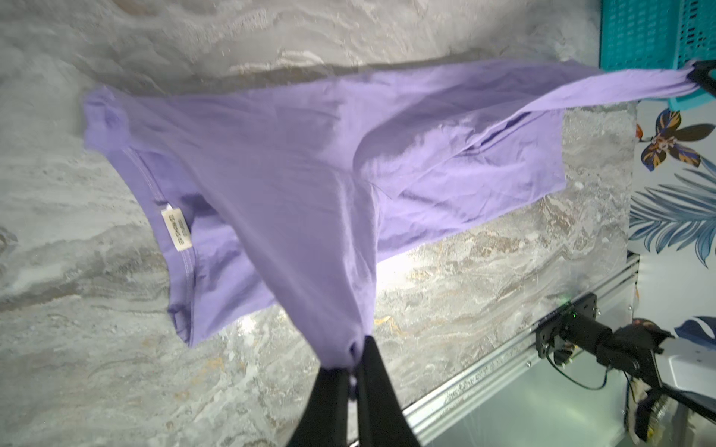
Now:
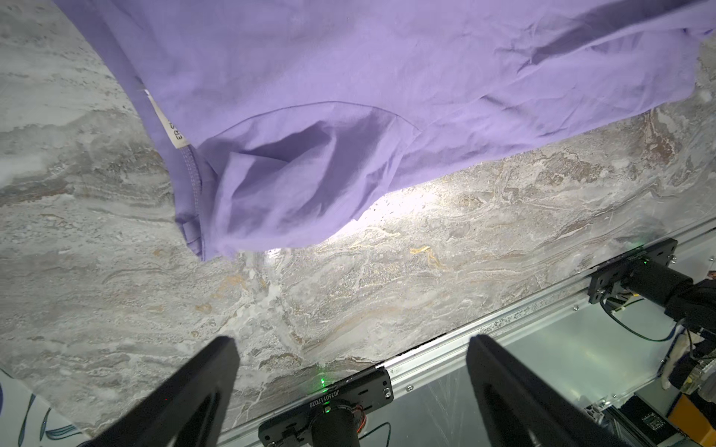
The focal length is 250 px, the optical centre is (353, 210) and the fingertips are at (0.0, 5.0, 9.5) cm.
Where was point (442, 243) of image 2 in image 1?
[401, 313]
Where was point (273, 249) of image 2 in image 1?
[252, 330]
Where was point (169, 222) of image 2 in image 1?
[162, 312]
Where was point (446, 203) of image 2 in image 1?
[400, 278]
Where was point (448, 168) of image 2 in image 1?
[397, 251]
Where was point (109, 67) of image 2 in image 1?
[134, 195]
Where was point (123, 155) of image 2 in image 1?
[132, 258]
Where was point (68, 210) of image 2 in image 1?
[72, 309]
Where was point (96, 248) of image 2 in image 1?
[89, 342]
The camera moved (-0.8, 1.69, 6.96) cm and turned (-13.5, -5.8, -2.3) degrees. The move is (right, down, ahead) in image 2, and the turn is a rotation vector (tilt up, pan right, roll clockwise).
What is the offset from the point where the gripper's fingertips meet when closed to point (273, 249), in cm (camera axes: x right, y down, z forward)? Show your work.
Match in image 1: (252, 330)
Lens distortion: small, but non-square pixels can throw off triangulation
Depth by eye ≈ 26.1 cm
Right of the camera ≈ -8.3 cm
Down from the camera ≈ 3.7 cm
From the fingertips = (right, down, depth) - fingertips = (-8.3, 3.7, 26.1) - (0.0, 5.0, 9.5) = (-8.3, -1.3, 16.6) cm
Between the fingers? no
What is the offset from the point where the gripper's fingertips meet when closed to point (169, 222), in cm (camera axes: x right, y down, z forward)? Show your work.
Match in image 1: (162, 312)
Lens distortion: small
With the camera's turn undone = (162, 312) rotated by (13.5, 5.8, 2.3) degrees = (206, 238)
Parallax in x = 206 - 169 = 37 px
Pixels from centre = 206 - 353 = -147 px
Depth = (focal length × move right - pixels from centre × move ahead) / parallax = (250 × (-0.8) - (-147) × 6.96) / 37 = (-200 - (-1023.12)) / 37 = 823.12 / 37 = 22.2 cm
Right of the camera ≈ -16.2 cm
Down from the camera ≈ 1.0 cm
From the fingertips = (right, down, depth) - fingertips = (-16.2, 1.0, 22.2) - (0.0, 5.0, 9.5) = (-16.2, -4.0, 12.7) cm
Between the fingers? no
